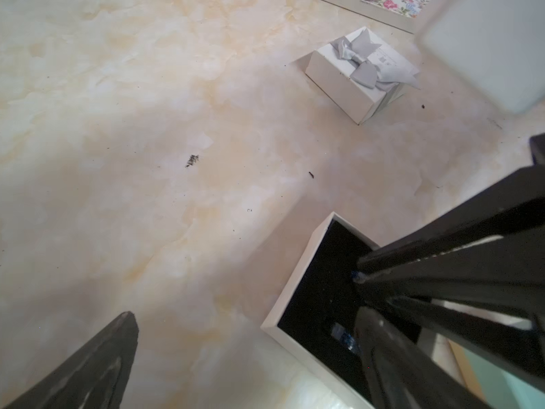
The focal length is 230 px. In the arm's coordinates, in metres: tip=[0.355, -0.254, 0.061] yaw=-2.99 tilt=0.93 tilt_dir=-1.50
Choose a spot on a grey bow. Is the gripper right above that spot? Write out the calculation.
Grey bow: at (356, 71)
Spot straight below the gripper: (236, 322)
Error right in the picture ≈ 0.105 m
Error up in the picture ≈ 0.187 m
Picture right, in the arm's axes = (cos(yaw), sin(yaw)) = (cos(-2.99), sin(-2.99)) = (-0.989, -0.151)
Picture up, in the arm's axes = (-sin(yaw), cos(yaw)) = (0.151, -0.989)
Move = error right × picture right + error up × picture up = 0.105 × (-0.989, -0.151) + 0.187 × (0.151, -0.989) = (-0.076, -0.201) m
Target = tip + move = (0.355, -0.254) + (-0.076, -0.201) = (0.279, -0.455) m
Distance to move = √((-0.076)² + (-0.201)²) = 0.215 m
Lined up (within 0.02 m)? 0.215 ≥ 0.02, so no
